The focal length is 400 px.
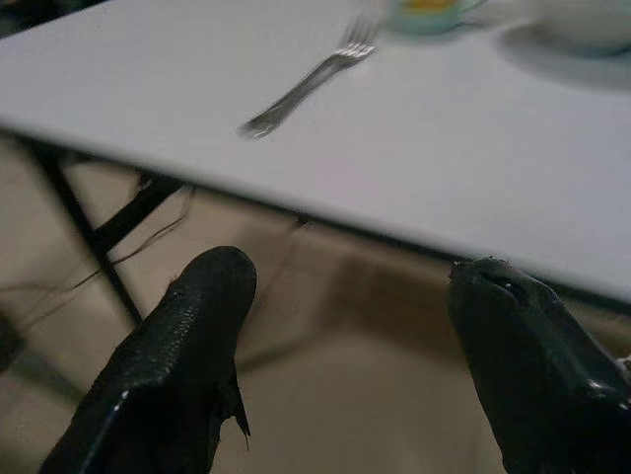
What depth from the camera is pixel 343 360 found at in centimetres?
87.5

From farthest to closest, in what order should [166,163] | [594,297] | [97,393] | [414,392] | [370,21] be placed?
1. [414,392]
2. [370,21]
3. [166,163]
4. [594,297]
5. [97,393]

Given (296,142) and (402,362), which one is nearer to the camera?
(296,142)

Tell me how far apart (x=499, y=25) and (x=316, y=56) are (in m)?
0.196

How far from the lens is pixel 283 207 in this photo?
0.263 meters

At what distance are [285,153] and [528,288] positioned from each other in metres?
0.232

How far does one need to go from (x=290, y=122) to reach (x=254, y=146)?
1.51 inches

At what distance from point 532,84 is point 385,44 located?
0.145 m

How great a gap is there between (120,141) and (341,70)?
0.200 metres

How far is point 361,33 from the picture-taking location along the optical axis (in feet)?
1.380

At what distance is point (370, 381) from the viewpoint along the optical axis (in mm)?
848

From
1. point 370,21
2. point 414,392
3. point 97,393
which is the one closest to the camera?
point 97,393

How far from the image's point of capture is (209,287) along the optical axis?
0.077 metres

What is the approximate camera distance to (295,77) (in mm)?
363

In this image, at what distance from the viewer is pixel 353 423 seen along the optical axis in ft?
2.655

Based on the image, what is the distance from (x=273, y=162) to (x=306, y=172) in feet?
0.085

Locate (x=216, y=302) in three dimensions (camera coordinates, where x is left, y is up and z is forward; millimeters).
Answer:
(19, -12, 75)

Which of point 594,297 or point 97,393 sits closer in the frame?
point 97,393

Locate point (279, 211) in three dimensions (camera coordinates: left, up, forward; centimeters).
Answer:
(2.6, 1.7, 26.8)

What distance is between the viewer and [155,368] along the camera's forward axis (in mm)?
59

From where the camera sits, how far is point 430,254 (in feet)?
0.761

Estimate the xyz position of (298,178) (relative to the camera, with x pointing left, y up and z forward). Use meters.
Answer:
(0.013, 0.039, 0.270)
